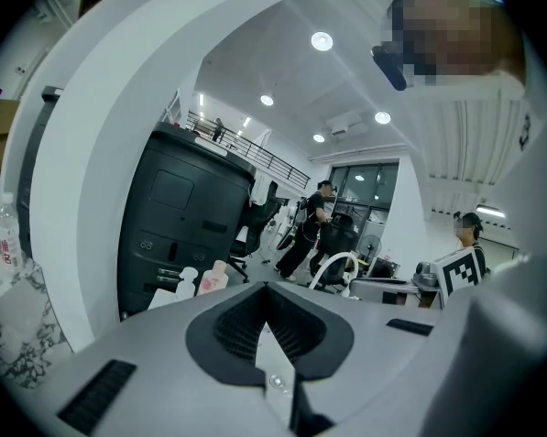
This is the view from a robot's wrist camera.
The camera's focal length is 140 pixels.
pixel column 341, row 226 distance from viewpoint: 1.38 m
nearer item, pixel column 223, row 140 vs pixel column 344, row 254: Pixel column 344, row 254
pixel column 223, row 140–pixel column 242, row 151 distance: 0.91 m
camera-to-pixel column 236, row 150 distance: 5.21 m
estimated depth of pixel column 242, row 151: 5.35 m
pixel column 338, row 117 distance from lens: 4.07 m
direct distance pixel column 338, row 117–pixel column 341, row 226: 4.88 m
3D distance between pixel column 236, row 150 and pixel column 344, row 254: 5.86 m
